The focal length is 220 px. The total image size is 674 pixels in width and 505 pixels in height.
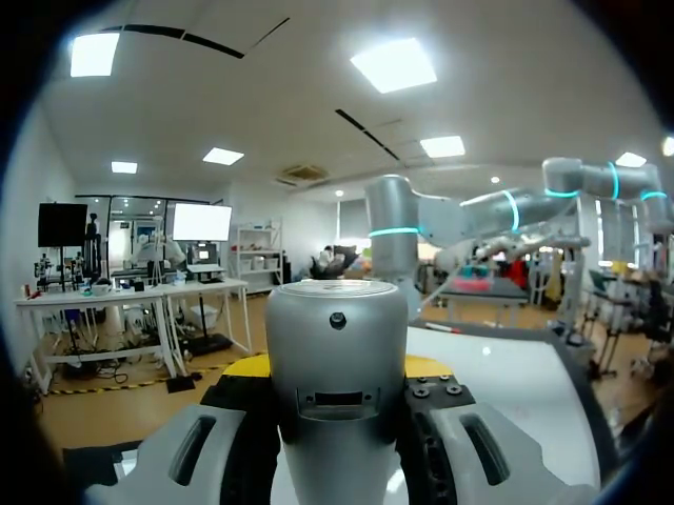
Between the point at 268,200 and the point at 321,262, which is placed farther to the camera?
the point at 321,262

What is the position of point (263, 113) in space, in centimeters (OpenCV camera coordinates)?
(-92.6, -174.1, 209.9)

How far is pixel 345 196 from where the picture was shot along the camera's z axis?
5644mm

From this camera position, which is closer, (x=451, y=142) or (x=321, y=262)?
(x=451, y=142)

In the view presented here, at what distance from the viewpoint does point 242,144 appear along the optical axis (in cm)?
282.8

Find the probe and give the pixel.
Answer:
(334, 358)

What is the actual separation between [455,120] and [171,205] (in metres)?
6.02

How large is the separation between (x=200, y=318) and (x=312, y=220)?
426.3 cm

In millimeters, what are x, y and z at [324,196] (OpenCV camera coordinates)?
(-456, -1687, 5694)

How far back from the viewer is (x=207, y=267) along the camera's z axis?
1856mm

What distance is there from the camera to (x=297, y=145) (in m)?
3.06

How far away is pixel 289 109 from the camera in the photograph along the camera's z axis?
2.10 metres

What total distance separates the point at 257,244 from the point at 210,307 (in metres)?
2.62

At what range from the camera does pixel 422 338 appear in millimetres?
653

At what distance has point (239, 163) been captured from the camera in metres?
3.54

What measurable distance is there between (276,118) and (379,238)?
104.67 inches

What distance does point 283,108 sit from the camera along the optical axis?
6.767ft

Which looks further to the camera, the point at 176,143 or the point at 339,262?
the point at 339,262
